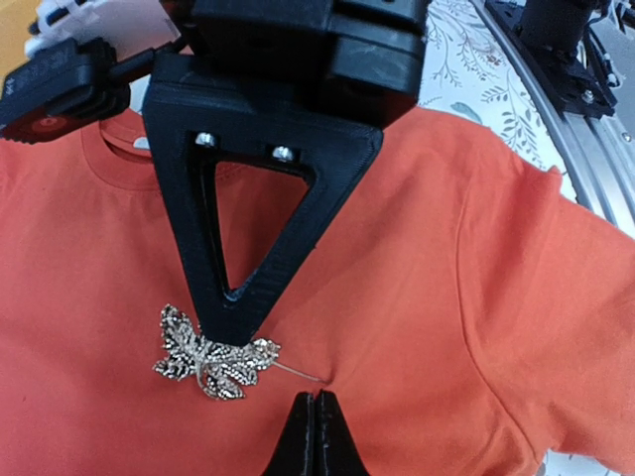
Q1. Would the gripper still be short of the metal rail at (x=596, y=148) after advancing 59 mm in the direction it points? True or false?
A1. true

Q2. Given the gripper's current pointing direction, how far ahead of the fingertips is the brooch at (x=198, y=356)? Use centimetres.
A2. Something like 1.4 cm.

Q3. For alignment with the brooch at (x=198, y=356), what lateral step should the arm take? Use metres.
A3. I'd say 0.039 m to the left.

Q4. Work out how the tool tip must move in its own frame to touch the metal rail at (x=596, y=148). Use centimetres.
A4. You'd move 20.8 cm to the right, 6.5 cm up and 13.3 cm forward.

